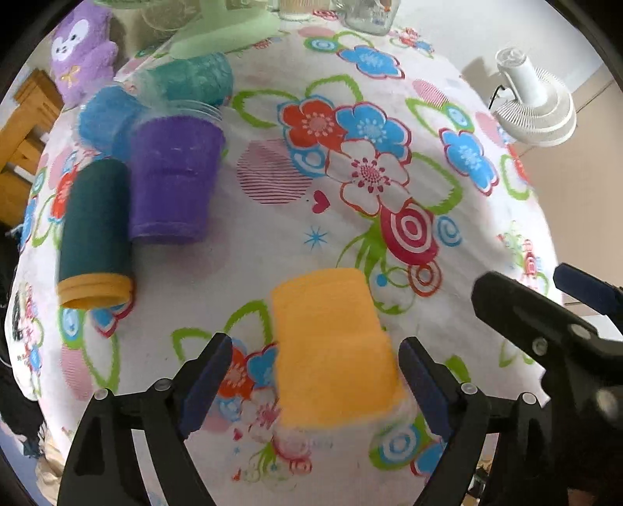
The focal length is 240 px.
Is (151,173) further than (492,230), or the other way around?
(492,230)

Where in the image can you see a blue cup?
(105, 116)

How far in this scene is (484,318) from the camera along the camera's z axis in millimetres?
71

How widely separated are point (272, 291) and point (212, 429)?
0.116 m

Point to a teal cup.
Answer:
(194,78)

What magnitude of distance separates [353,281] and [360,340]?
0.035m

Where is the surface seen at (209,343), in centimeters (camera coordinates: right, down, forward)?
(-4.7, 3.3, 9.8)

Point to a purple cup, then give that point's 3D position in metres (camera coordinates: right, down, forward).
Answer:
(175,179), at (-0.076, -0.051, 0.109)

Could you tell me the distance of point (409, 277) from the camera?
0.546 ft

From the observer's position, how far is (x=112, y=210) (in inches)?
4.62

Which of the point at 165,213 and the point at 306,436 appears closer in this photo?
the point at 165,213

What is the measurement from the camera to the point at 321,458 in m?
0.141

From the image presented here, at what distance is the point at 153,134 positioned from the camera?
9.8 cm

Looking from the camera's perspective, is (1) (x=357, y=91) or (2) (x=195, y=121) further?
(1) (x=357, y=91)

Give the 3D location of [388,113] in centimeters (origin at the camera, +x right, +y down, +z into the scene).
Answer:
(7.4, -15.7, 19.1)

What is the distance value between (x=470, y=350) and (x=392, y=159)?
176mm

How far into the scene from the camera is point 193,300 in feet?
0.495

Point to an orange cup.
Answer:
(331, 347)

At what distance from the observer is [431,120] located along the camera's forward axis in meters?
0.196

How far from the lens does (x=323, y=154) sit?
0.575ft

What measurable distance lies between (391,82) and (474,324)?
0.269 metres
